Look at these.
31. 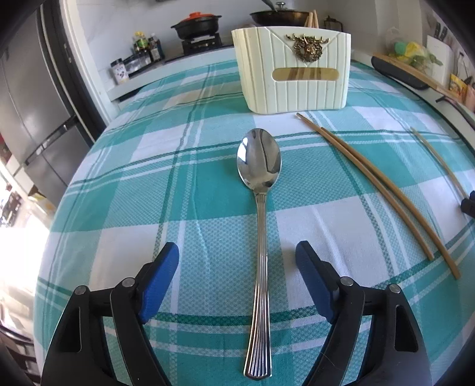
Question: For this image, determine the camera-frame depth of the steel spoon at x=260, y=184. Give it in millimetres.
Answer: 152

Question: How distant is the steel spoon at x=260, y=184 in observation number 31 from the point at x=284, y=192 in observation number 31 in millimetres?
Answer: 22

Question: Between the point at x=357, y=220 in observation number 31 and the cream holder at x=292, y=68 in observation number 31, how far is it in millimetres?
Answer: 191

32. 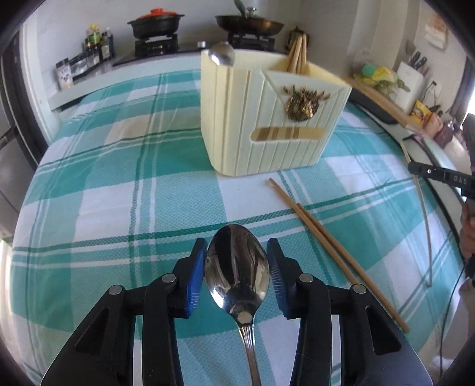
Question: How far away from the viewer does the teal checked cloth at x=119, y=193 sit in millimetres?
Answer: 184

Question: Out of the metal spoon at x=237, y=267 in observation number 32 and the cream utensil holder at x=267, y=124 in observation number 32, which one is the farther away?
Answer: cream utensil holder

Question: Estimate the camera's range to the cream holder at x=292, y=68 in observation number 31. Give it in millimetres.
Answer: 182

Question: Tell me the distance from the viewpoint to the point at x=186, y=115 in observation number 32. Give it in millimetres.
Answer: 296

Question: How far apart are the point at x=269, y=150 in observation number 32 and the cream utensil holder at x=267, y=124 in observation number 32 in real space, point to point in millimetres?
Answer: 35

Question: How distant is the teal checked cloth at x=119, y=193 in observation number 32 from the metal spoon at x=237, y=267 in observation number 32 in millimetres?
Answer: 173

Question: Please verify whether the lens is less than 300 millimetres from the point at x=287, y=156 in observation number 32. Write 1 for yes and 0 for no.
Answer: 1

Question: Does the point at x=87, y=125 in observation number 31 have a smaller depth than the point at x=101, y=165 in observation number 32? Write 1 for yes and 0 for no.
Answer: 0

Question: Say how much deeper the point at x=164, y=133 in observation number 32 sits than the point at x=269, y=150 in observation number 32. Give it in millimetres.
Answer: 63

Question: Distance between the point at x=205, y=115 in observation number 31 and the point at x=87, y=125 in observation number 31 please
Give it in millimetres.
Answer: 663

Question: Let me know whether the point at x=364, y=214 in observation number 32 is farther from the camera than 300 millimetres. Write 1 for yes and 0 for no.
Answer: 0

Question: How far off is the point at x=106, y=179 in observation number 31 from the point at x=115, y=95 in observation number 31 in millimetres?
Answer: 589

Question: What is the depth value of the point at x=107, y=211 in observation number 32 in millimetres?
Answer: 168

